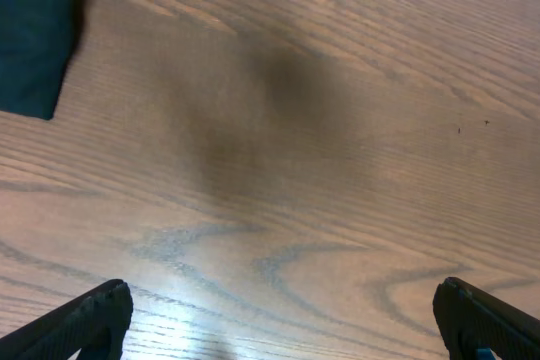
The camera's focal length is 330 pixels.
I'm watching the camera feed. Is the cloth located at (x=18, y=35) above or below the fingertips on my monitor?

The cloth located at (x=18, y=35) appears above the fingertips in the 2D image.

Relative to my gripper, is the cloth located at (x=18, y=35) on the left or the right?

For the cloth located at (x=18, y=35), it's left.

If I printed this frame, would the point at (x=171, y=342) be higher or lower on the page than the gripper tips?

In the frame, the point at (x=171, y=342) appears lower than the gripper tips.

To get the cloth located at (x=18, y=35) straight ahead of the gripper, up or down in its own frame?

It's up.

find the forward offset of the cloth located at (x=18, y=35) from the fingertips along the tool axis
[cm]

About 20.9 centimetres along the axis.

